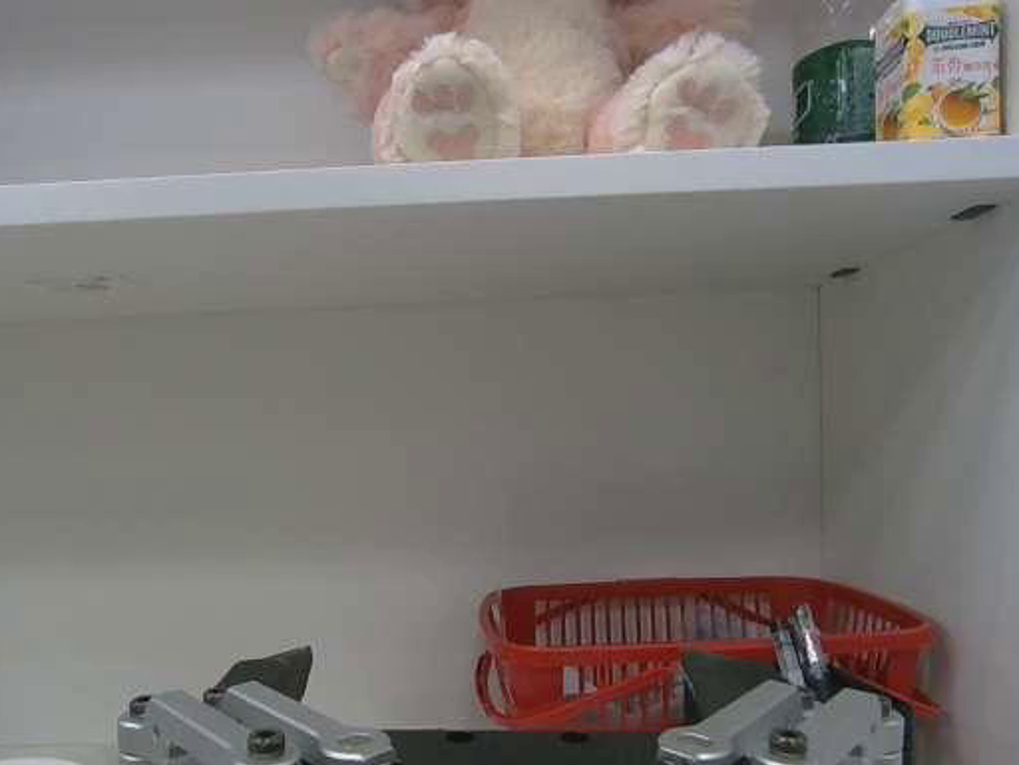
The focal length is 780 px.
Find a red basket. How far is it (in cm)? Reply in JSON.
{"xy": [582, 656], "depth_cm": 39.6}
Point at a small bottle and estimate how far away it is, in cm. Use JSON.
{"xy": [834, 74], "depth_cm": 42.1}
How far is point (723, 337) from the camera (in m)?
0.57
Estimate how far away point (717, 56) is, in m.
0.35
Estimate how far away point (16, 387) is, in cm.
58.9
